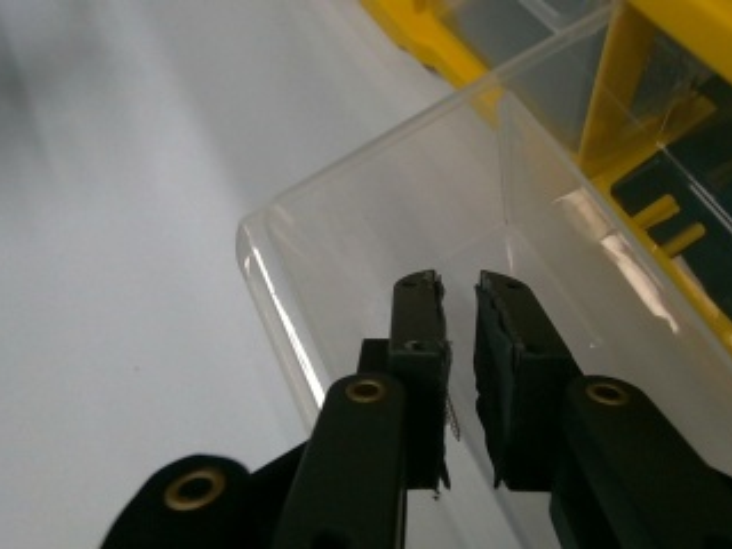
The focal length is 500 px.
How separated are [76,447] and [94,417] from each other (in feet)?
0.046

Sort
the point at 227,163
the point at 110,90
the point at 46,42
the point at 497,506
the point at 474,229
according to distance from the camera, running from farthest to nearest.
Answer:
the point at 46,42
the point at 110,90
the point at 227,163
the point at 474,229
the point at 497,506

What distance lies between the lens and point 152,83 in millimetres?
312

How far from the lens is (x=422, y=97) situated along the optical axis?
0.826 feet

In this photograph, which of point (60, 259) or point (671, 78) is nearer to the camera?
point (671, 78)

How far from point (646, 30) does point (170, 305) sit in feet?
0.724

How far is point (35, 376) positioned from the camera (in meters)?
0.251

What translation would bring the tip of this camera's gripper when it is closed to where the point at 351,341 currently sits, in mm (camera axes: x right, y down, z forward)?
(-24, 22, 100)

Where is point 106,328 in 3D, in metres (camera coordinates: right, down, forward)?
(-0.125, 0.026, 0.251)

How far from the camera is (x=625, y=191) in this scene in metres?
0.187

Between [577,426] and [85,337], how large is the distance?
251 millimetres

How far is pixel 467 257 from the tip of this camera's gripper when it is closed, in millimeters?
103

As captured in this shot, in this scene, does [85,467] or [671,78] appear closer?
[671,78]

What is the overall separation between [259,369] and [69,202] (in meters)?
0.161

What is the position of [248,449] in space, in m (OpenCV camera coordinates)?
(-0.048, 0.072, 0.208)

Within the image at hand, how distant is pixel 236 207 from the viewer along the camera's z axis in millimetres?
258

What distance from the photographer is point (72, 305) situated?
0.262 m

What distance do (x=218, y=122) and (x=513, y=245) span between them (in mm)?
179

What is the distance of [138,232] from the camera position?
269 mm

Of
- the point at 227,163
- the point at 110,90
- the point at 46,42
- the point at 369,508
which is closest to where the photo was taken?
the point at 369,508

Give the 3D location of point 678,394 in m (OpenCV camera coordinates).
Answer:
(0.110, 0.042, 0.166)

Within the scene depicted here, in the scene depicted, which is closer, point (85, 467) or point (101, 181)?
point (85, 467)

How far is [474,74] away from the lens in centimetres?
22.0

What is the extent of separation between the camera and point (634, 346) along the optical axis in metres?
0.176

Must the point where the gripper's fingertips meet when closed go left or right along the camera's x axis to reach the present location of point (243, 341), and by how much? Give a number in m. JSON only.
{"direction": "left", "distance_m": 0.072}

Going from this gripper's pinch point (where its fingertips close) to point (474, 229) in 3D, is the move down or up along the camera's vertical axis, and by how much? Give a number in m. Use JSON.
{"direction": "up", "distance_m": 0.025}

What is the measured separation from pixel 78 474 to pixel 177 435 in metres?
0.048
